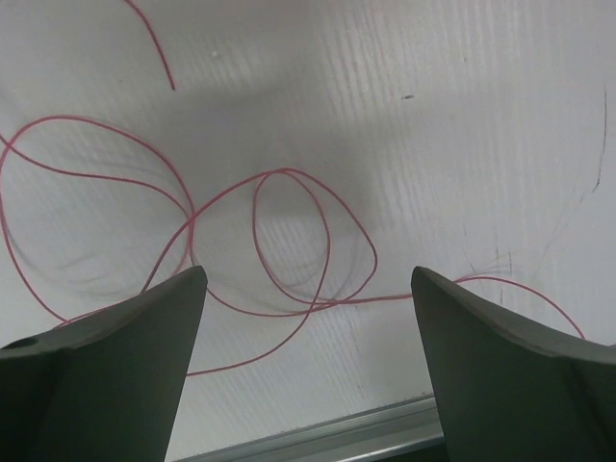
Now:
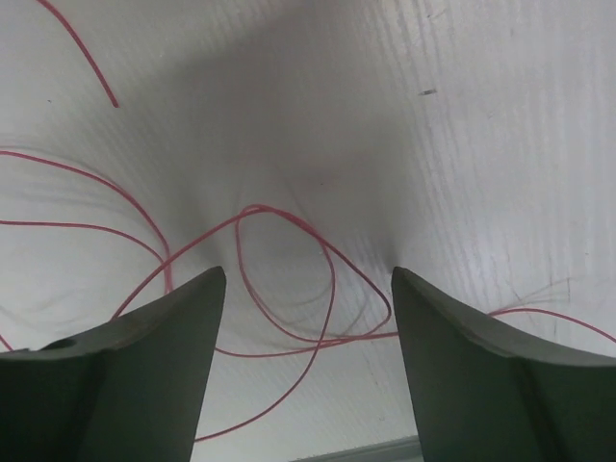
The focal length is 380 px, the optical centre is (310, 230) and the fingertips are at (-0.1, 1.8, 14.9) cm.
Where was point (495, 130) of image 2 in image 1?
[454, 128]
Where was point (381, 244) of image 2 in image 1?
[369, 216]
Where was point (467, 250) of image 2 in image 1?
[434, 225]
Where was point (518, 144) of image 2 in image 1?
[470, 141]
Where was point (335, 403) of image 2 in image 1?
[319, 368]
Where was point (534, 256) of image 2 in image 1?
[484, 232]
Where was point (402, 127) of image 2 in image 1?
[389, 121]
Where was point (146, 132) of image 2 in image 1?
[193, 110]
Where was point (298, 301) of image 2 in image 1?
[299, 265]
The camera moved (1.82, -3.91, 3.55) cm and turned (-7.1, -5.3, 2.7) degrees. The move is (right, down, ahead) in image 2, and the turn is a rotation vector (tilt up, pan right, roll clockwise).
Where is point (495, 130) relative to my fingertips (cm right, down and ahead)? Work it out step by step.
In image 1: (454, 128)
Lens distortion: small
With the camera's turn undone = (454, 128) rotated by (7.1, 5.3, -2.7) degrees = (497, 62)
Parallax in y = 62 - 130 = -68 px
Pixels from centre = 62 - 230 = -168 px
Depth = (focal length · move down - pixels from centre · move ahead) / parallax = (380 · (-3.91) - (-168) · 3.55) / (-68) = (-1485.8 - (-596.4)) / (-68) = -889.4 / (-68) = 13.1 cm
Right of the camera = (x - centre x) · depth / focal length = (495 - 310) · 13.1 / 380 = 6.4 cm
Down from the camera = (y - centre y) · depth / focal length = (130 - 230) · 13.1 / 380 = -3.4 cm
From the fingertips = (right, down, depth) - fingertips = (6.4, -3.4, 13.1) - (-0.1, 1.8, 14.9) = (6.5, -5.2, -1.8) cm
If I closed now, would that point be between the fingertips? no
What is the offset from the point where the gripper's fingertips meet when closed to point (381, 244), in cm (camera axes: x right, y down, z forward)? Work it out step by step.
In image 1: (369, 216)
Lens distortion: small
With the camera's turn undone = (369, 216) rotated by (7.1, 5.3, -2.7) degrees = (405, 164)
Parallax in y = 164 - 244 = -80 px
Pixels from centre = 164 - 230 = -66 px
Depth = (focal length · move down - pixels from centre · move ahead) / parallax = (380 · (-3.91) - (-66) · 3.55) / (-80) = (-1485.8 - (-234.3)) / (-80) = -1251.5 / (-80) = 15.6 cm
Right of the camera = (x - centre x) · depth / focal length = (381 - 310) · 15.6 / 380 = 2.9 cm
Down from the camera = (y - centre y) · depth / focal length = (244 - 230) · 15.6 / 380 = 0.6 cm
From the fingertips = (right, down, depth) - fingertips = (2.9, 0.6, 15.6) - (-0.1, 1.8, 14.9) = (3.0, -1.2, 0.7) cm
If I closed now, would that point be between the fingertips? maybe
